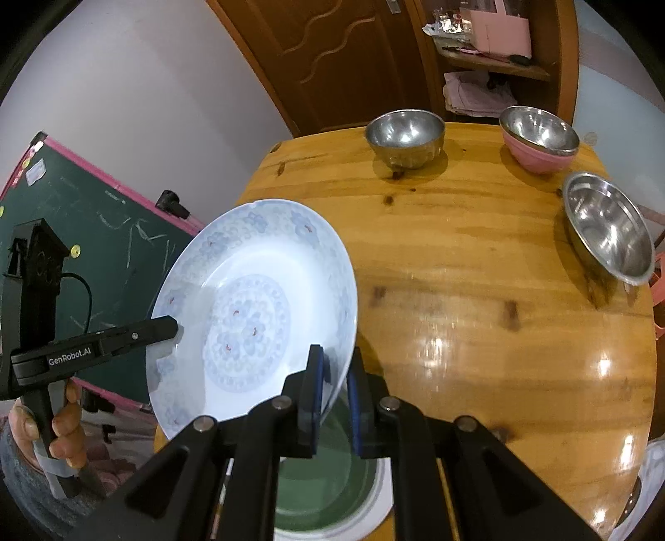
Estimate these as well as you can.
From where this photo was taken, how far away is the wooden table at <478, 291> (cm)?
22.1 cm

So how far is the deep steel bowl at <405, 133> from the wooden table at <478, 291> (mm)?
247 mm

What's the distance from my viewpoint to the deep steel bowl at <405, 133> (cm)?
31.1 cm

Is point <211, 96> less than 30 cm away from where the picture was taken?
no

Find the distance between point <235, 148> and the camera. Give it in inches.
40.4 in

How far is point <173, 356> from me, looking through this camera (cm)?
16.6 cm

